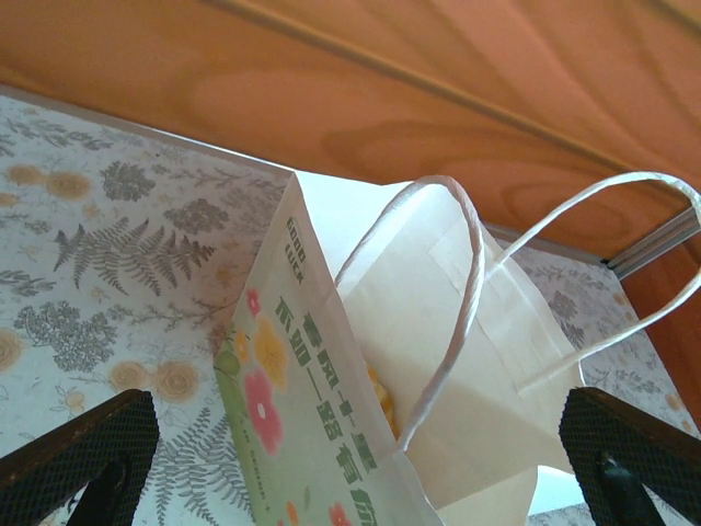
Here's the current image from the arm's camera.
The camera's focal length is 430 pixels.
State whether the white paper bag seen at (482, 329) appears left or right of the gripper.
right
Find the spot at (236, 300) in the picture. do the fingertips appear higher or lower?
lower
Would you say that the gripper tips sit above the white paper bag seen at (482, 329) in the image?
no
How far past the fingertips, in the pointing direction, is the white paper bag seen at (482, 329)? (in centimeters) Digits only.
16.1
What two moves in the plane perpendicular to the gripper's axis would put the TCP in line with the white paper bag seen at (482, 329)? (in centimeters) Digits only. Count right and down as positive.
(8.3, 9.2)
